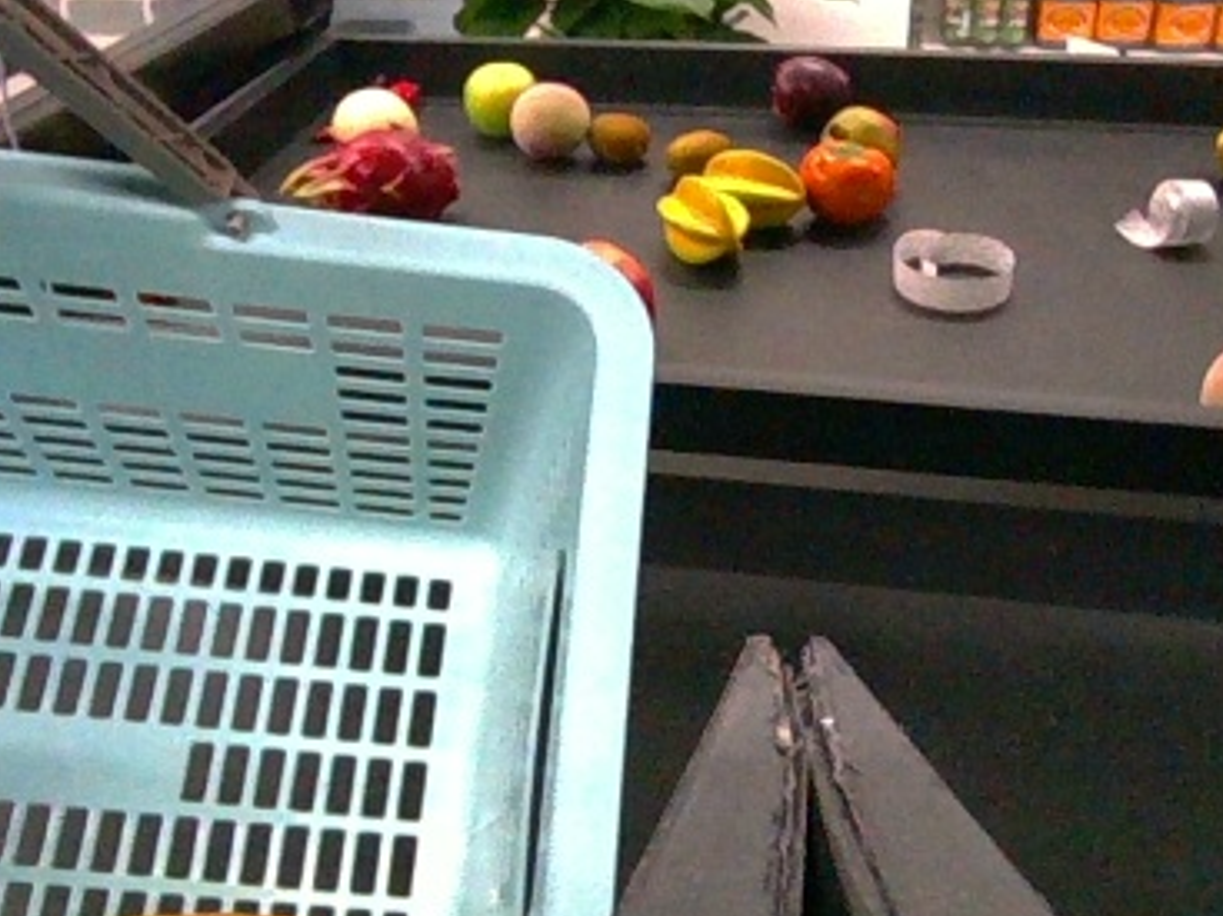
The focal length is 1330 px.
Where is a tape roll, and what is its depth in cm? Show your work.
Position in the image: (951, 264)
Edges: (891, 274), (1014, 274)
Size in the image = 1014 − 891 = 123 px
True size ≈ 10.0 cm
Distance from the camera = focal length × true size / size in the image = 1330 × 10.0 / 123 = 108.1 cm
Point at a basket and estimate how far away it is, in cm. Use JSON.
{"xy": [178, 521], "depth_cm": 54.9}
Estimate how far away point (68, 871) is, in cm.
49.0
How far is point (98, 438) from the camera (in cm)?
50.1
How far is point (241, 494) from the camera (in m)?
0.537
